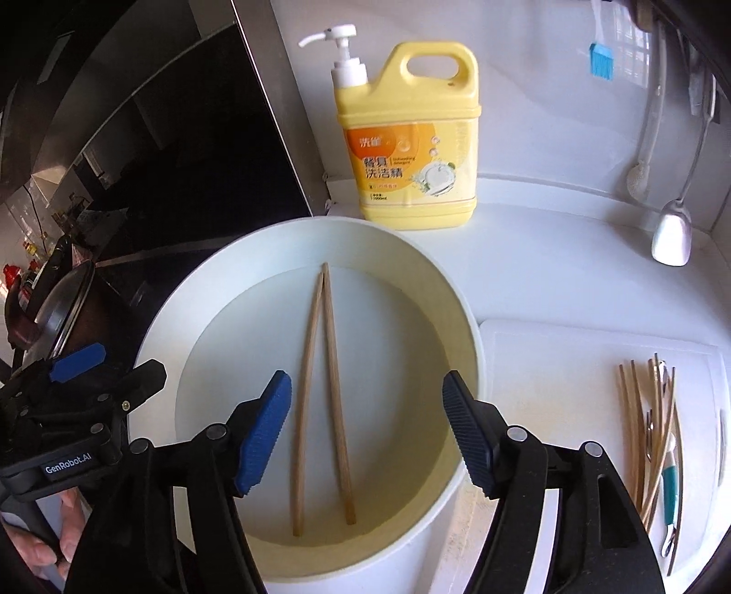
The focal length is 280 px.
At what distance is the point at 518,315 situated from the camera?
9.46 inches

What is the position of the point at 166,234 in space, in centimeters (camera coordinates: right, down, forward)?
(-37.4, -14.6, 41.1)

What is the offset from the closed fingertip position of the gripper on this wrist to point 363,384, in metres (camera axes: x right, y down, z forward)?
(-0.004, 0.019, 0.083)

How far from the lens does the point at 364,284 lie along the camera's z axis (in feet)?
0.869

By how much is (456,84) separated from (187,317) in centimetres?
35.0

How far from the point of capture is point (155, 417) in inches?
7.58

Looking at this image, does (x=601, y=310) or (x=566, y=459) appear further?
(x=601, y=310)

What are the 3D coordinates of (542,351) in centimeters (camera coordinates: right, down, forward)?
(15.1, 3.4, 20.7)

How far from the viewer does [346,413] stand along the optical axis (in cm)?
20.2

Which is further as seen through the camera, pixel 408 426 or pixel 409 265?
pixel 409 265

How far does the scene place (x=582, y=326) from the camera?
0.712 ft

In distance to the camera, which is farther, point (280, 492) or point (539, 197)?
point (539, 197)

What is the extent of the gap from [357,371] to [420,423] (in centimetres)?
6.5

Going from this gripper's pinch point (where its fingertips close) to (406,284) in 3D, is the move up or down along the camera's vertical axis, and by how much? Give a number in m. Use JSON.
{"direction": "up", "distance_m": 0.061}

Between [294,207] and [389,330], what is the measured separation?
0.210m

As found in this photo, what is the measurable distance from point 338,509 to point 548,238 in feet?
1.185

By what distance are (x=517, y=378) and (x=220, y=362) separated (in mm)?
269

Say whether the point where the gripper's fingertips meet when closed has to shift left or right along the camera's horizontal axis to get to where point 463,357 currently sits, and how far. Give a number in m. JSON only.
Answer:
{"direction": "right", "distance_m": 0.062}

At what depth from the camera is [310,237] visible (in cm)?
26.2

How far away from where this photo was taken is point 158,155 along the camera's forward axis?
0.268 metres

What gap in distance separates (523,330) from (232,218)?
395 mm

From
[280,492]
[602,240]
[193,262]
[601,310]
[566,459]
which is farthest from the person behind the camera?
[193,262]

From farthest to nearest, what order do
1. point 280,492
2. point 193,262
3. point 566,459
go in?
point 193,262 → point 280,492 → point 566,459

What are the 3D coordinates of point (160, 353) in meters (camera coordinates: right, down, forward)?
(-0.206, 0.041, 0.222)

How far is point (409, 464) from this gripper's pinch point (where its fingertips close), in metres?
0.085

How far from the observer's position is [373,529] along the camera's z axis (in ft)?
0.483

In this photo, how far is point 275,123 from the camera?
9.33 inches
